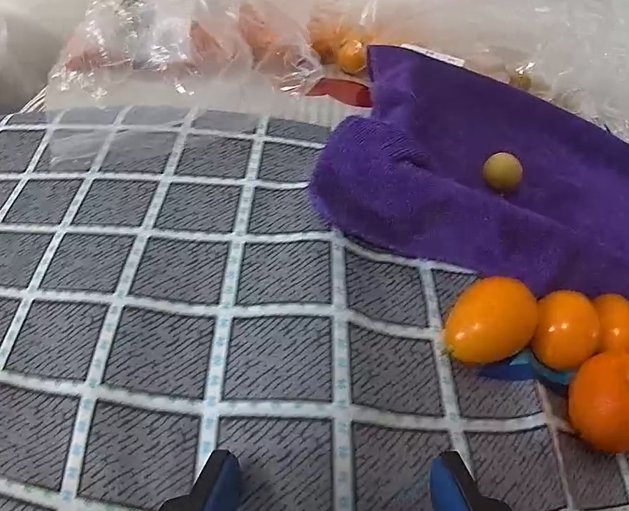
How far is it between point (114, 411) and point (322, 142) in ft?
0.592

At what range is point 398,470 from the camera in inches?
4.70

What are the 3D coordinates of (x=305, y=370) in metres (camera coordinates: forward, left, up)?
(0.140, 0.003, -0.038)

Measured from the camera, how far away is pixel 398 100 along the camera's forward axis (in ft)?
0.752

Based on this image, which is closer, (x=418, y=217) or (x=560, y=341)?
(x=560, y=341)

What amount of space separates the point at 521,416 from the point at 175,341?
13.1 cm

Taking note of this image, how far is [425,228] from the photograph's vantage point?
0.605 ft

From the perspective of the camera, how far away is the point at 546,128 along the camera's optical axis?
0.318 meters

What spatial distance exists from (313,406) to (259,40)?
24.9 centimetres

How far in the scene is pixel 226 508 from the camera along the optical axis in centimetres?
8.9

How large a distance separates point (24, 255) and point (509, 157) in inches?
10.28

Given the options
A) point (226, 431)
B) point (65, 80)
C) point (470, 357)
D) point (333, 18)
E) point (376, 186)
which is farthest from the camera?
point (333, 18)

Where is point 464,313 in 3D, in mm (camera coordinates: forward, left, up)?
(149, -55, -20)

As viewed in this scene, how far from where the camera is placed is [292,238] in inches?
7.25

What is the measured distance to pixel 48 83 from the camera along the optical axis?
222mm

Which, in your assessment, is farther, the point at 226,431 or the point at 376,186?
the point at 376,186

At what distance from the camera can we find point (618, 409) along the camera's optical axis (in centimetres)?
11.9

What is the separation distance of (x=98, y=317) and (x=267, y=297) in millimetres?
65

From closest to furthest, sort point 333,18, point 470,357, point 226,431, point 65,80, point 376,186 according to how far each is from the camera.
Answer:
point 226,431 → point 470,357 → point 376,186 → point 65,80 → point 333,18

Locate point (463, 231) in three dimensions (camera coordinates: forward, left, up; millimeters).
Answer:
(181, -64, 12)

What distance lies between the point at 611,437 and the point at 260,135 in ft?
0.741

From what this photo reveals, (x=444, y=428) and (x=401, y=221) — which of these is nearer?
(x=444, y=428)

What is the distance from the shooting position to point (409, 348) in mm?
156
